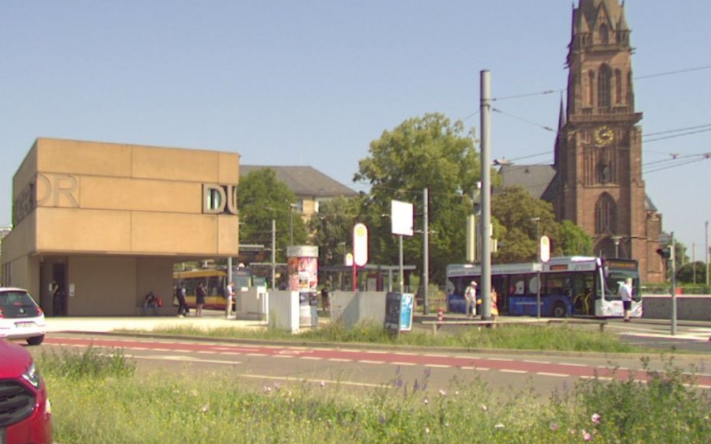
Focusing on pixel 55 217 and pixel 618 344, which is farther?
pixel 55 217

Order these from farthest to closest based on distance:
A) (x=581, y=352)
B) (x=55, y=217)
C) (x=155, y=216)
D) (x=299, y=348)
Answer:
(x=155, y=216), (x=55, y=217), (x=299, y=348), (x=581, y=352)

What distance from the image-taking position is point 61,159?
32542 mm

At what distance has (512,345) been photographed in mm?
17988

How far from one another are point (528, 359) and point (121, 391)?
32.8ft

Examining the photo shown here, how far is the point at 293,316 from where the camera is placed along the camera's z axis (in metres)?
21.9

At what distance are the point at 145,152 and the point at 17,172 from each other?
33.1 ft

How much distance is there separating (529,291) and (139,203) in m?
19.8

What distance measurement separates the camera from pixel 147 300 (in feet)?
122

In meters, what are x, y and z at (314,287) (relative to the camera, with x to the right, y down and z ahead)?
(-1.50, 2.23, 27.52)

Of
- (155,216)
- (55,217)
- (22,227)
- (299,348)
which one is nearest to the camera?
(299,348)

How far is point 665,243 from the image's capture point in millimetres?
28844

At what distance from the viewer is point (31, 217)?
3335 cm

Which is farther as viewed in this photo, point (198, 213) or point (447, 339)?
point (198, 213)

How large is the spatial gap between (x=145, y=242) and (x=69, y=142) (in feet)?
17.3

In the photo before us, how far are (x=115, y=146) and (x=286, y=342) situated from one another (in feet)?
57.9

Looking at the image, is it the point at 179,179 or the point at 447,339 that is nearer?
the point at 447,339

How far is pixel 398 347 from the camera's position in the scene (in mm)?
18088

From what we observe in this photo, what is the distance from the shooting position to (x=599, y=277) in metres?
36.9

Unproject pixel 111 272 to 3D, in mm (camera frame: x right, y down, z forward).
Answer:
(-11685, 2362, 36586)

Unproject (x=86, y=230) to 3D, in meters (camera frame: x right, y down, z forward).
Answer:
(-11.57, 0.32, 32.79)

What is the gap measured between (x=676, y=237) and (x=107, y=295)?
24177mm

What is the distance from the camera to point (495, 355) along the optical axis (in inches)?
690
